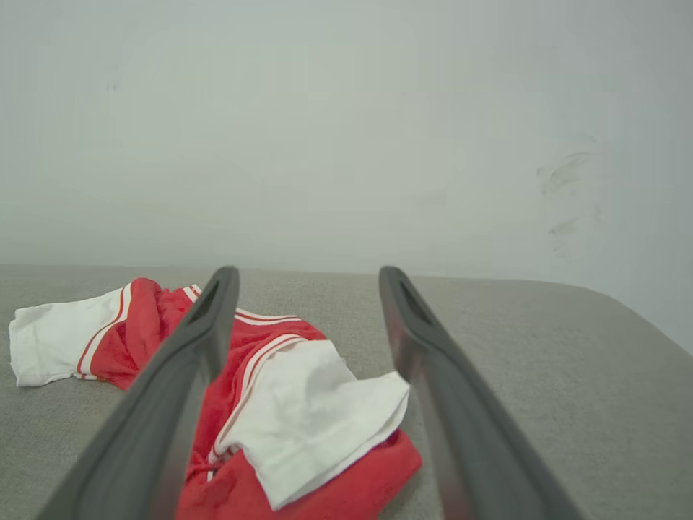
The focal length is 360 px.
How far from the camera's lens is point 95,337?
0.296 metres

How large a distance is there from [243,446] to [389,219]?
0.495 m

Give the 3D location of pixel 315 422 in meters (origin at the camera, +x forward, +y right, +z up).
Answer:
(0.198, -0.017, -0.092)

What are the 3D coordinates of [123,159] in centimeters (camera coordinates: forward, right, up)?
(57.7, -39.2, 17.9)

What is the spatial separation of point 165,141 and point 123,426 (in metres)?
0.620

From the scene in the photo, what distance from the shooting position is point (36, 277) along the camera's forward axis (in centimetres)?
44.7

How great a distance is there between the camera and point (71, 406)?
0.807ft

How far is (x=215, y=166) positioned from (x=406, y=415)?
498mm

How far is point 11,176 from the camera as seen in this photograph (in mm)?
589

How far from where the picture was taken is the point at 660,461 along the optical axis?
249 mm

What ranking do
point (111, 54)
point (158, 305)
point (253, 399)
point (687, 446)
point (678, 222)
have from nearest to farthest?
point (253, 399), point (687, 446), point (158, 305), point (111, 54), point (678, 222)

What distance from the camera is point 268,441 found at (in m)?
0.170

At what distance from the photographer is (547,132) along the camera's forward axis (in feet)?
1.865

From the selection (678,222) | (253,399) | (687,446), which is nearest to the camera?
(253,399)

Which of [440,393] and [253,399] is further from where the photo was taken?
[253,399]

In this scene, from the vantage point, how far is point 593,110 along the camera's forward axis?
0.557 m

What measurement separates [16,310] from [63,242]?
0.388 m

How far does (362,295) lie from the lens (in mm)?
427

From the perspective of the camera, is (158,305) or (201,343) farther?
(158,305)

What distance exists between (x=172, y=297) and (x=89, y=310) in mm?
91

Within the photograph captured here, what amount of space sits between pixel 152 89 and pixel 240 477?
1.948 ft

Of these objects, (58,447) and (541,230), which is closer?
(58,447)

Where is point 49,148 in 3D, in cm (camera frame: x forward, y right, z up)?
(56.8, -53.6, 20.3)
